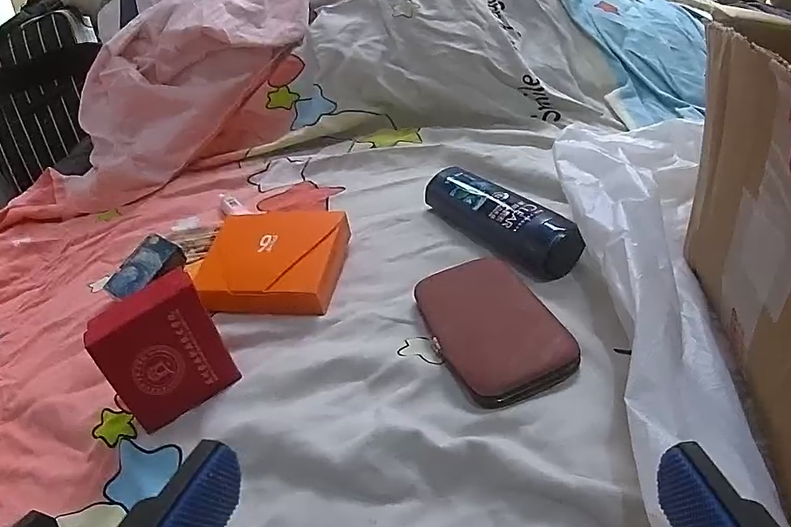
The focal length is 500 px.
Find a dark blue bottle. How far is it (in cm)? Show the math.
Position in the image: (503, 223)
Edges: (487, 249), (518, 194)
Size in the image = √((518 − 487)² + (249 − 194)²) = 63 px
Real size ≈ 4.3 cm
Distance from the camera = focal length × real size / size in the image = 500 × 4.3 / 63 = 34.1 cm
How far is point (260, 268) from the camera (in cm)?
31.0
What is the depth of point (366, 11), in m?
0.525
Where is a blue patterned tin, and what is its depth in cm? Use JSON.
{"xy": [144, 265], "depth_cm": 33.5}
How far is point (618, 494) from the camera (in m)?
0.185
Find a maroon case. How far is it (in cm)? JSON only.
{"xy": [495, 332], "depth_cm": 26.0}
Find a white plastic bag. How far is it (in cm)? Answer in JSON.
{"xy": [619, 239], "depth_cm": 24.7}
